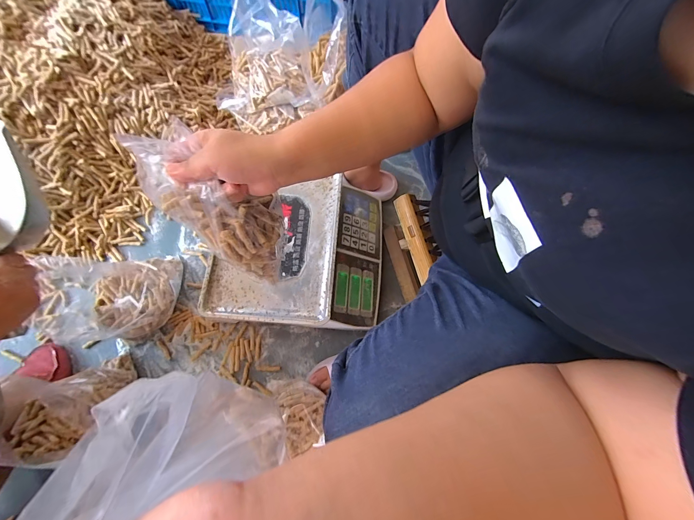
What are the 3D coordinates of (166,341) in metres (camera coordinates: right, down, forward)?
(-0.389, 0.176, 0.630)

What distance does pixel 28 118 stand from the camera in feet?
2.114

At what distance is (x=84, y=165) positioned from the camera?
2.229 feet

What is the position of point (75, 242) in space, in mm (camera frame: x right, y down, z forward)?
(-617, -39, 666)

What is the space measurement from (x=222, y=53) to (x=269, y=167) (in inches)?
32.35

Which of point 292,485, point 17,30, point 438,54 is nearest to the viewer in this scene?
point 292,485

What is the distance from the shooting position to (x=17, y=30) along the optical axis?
703 millimetres

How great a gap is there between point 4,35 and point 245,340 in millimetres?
911

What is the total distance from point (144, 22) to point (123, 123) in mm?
295

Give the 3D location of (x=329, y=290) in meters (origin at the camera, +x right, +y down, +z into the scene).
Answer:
(-0.033, 0.057, 0.549)

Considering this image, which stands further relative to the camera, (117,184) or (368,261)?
(117,184)

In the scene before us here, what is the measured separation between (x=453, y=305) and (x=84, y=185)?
2.790 ft

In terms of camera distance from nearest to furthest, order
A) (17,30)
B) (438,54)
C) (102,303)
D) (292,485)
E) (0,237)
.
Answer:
(292,485) < (438,54) < (0,237) < (102,303) < (17,30)

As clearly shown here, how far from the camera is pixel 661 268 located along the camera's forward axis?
0.429 ft

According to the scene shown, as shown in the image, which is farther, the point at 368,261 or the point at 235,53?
the point at 235,53

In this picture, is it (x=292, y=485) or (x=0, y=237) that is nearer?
(x=292, y=485)

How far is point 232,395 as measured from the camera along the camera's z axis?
0.329 m

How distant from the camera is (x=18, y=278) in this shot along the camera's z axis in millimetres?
371

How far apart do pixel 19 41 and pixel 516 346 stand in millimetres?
1162

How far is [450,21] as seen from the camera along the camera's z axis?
9.47 inches

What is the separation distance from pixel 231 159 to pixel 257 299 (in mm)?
329

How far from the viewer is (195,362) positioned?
618 mm

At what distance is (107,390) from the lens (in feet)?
1.685
